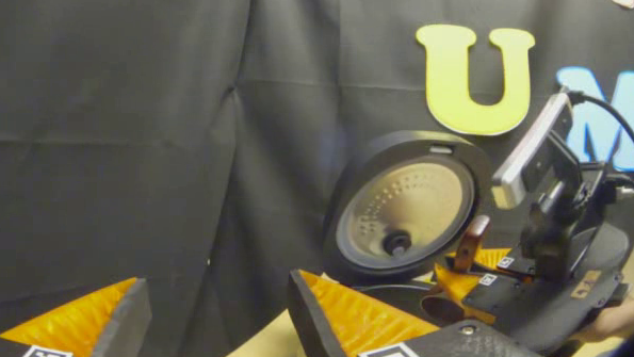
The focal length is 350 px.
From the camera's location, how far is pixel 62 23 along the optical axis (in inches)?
17.62

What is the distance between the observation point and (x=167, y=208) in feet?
2.68

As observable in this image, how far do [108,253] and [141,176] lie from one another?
228mm

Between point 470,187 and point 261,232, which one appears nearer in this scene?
point 470,187

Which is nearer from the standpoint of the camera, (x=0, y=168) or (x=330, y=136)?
(x=0, y=168)

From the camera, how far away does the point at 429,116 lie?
893 millimetres

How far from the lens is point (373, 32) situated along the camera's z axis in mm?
928

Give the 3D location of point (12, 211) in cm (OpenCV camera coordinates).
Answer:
(-53.5, 10.8, 43.7)

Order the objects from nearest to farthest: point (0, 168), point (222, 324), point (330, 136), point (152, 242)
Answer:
point (0, 168), point (152, 242), point (330, 136), point (222, 324)

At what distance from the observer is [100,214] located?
2.074 feet

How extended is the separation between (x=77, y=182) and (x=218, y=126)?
480mm

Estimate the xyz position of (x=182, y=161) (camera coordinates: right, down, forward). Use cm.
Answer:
(-35.1, -4.5, 84.4)

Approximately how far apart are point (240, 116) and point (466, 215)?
29.62 inches

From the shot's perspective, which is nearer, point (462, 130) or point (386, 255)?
point (386, 255)

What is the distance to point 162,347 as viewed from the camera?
870mm

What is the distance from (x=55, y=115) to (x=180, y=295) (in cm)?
68.6

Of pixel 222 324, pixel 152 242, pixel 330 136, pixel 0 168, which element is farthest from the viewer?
pixel 222 324

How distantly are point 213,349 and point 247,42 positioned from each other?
127.7 cm

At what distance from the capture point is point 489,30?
83.0 centimetres

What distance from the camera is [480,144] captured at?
863 millimetres

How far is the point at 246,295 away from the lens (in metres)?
1.12

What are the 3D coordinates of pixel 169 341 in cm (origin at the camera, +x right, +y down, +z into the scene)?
(-39.9, 61.1, 89.4)

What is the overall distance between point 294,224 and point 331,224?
0.56 meters
